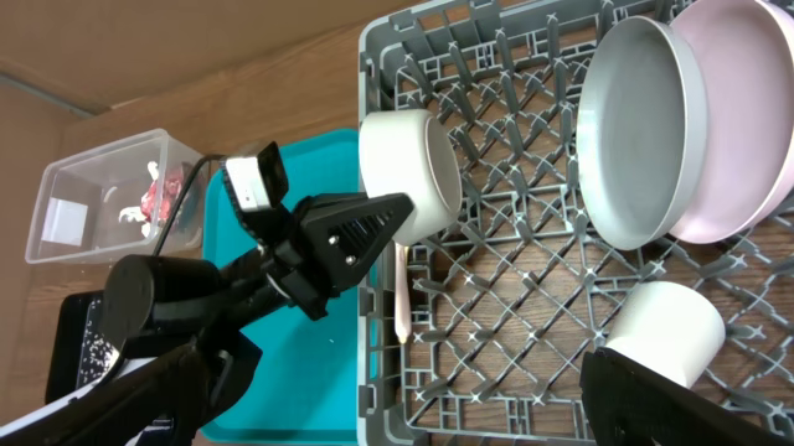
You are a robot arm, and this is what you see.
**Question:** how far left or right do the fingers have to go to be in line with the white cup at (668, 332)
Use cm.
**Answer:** 20 centimetres to the right

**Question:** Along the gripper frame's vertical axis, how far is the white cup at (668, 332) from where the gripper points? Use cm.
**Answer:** 12 centimetres down

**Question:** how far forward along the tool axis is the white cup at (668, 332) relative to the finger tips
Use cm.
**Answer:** 16 centimetres

